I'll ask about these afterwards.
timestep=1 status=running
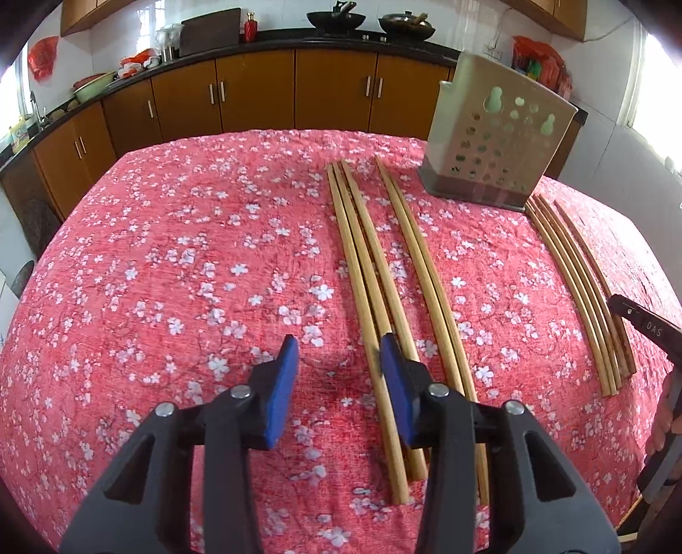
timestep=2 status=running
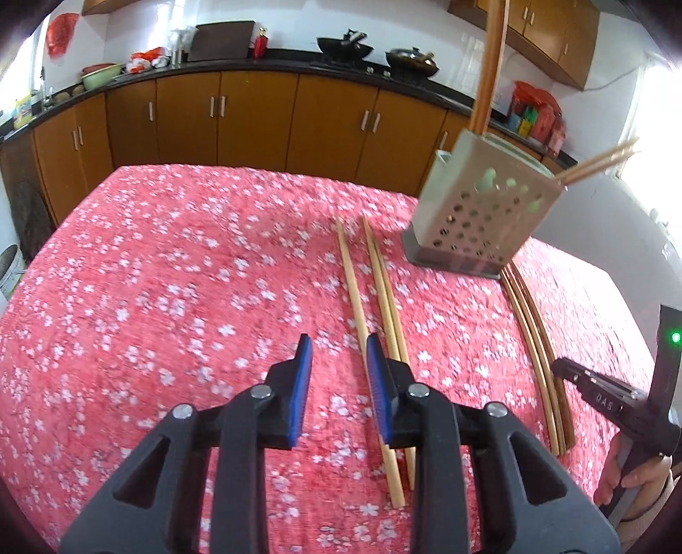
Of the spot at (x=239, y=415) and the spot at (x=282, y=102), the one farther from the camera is the spot at (x=282, y=102).
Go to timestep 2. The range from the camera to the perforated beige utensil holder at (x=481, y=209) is 208 mm.
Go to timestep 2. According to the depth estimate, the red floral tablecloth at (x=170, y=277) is 183 mm from the camera.
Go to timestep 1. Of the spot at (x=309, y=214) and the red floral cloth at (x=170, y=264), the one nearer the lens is the red floral cloth at (x=170, y=264).
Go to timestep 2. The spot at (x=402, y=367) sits 91 mm from the camera.
